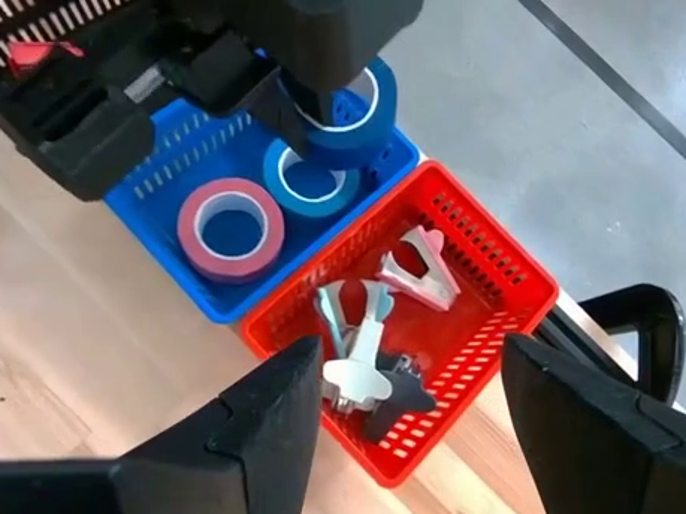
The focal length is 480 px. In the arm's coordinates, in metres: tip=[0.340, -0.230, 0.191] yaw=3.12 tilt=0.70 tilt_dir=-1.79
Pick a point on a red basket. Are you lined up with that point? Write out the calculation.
Red basket: at (452, 338)
Going straight down, the gripper lands at: (347, 398)
Gap right in the image ≈ 0.073 m
Gap up in the image ≈ 0.043 m
Image right, in the arm's axes = (cos(yaw), sin(yaw)) = (cos(3.12), sin(3.12)) = (-1.000, 0.022)
Image up, in the arm's axes = (-sin(yaw), cos(yaw)) = (-0.022, -1.000)
Move = gap right × image right + gap up × image up = 0.073 × (-1.000, 0.022) + 0.043 × (-0.022, -1.000) = (-0.074, -0.041) m
Target = tip + move = (0.340, -0.230) + (-0.074, -0.041) = (0.266, -0.271) m
Distance to move = √((-0.074)² + (-0.041)²) = 0.085 m
Lined up (within 0.02 m)? 0.085 ≥ 0.02, so no
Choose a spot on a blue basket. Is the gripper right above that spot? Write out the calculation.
Blue basket: at (209, 148)
Going straight down, the gripper lands at: (347, 398)
Gap right in the image ≈ -0.088 m
Gap up in the image ≈ 0.156 m
Image right, in the arm's axes = (cos(yaw), sin(yaw)) = (cos(3.12), sin(3.12)) = (-1.000, 0.022)
Image up, in the arm's axes = (-sin(yaw), cos(yaw)) = (-0.022, -1.000)
Move = gap right × image right + gap up × image up = -0.088 × (-1.000, 0.022) + 0.156 × (-0.022, -1.000) = (0.085, -0.158) m
Target = tip + move = (0.340, -0.230) + (0.085, -0.158) = (0.425, -0.388) m
Distance to move = √(0.085² + (-0.158)²) = 0.179 m
Lined up (within 0.02 m)? 0.179 ≥ 0.02, so no
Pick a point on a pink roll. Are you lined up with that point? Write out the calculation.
Pink roll: at (226, 194)
Going straight down, the gripper lands at: (347, 398)
Gap right in the image ≈ -0.073 m
Gap up in the image ≈ 0.117 m
Image right, in the arm's axes = (cos(yaw), sin(yaw)) = (cos(3.12), sin(3.12)) = (-1.000, 0.022)
Image up, in the arm's axes = (-sin(yaw), cos(yaw)) = (-0.022, -1.000)
Move = gap right × image right + gap up × image up = -0.073 × (-1.000, 0.022) + 0.117 × (-0.022, -1.000) = (0.070, -0.119) m
Target = tip + move = (0.340, -0.230) + (0.070, -0.119) = (0.410, -0.349) m
Distance to move = √(0.070² + (-0.119)²) = 0.138 m
Lined up (within 0.02 m)? 0.138 ≥ 0.02, so no
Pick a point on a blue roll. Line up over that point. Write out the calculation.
Blue roll: at (316, 208)
Going straight down, the gripper lands at: (347, 398)
Gap right in the image ≈ -0.019 m
Gap up in the image ≈ 0.114 m
Image right, in the arm's axes = (cos(yaw), sin(yaw)) = (cos(3.12), sin(3.12)) = (-1.000, 0.022)
Image up, in the arm's axes = (-sin(yaw), cos(yaw)) = (-0.022, -1.000)
Move = gap right × image right + gap up × image up = -0.019 × (-1.000, 0.022) + 0.114 × (-0.022, -1.000) = (0.016, -0.114) m
Target = tip + move = (0.340, -0.230) + (0.016, -0.114) = (0.356, -0.344) m
Distance to move = √(0.016² + (-0.114)²) = 0.115 m
Lined up before the move (within 0.02 m)? 0.115 ≥ 0.02, so no
